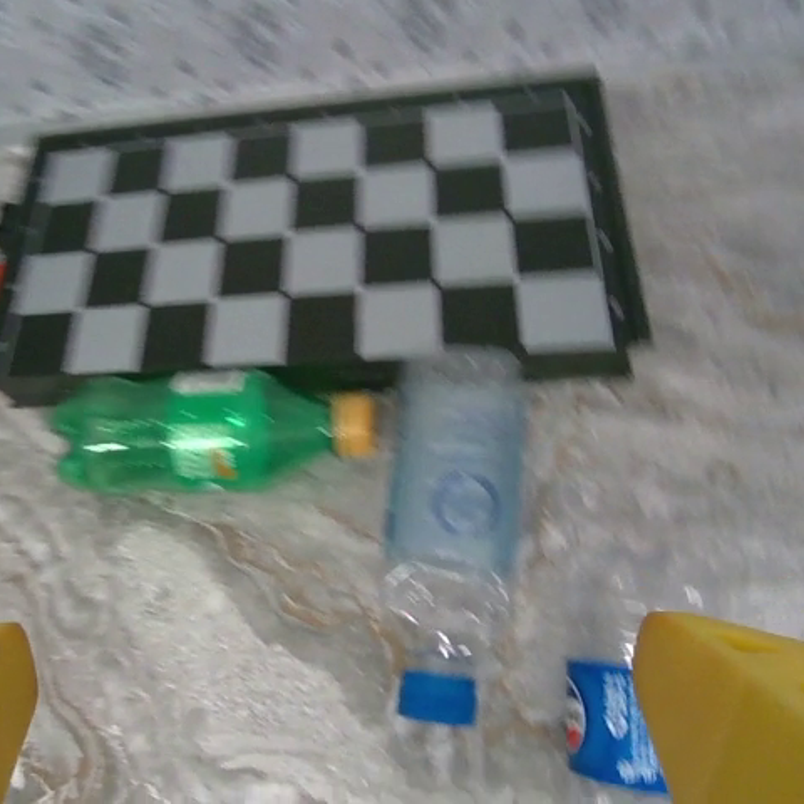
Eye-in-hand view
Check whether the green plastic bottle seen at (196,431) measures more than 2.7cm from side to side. yes
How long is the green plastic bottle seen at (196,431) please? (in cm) Probably 15.4cm.
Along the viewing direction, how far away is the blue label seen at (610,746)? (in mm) 234mm from the camera.
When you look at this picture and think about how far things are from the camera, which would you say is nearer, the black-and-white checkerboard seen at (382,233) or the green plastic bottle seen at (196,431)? The green plastic bottle is closer.
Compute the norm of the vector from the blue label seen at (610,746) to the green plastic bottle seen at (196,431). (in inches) Approximately 8.2in.
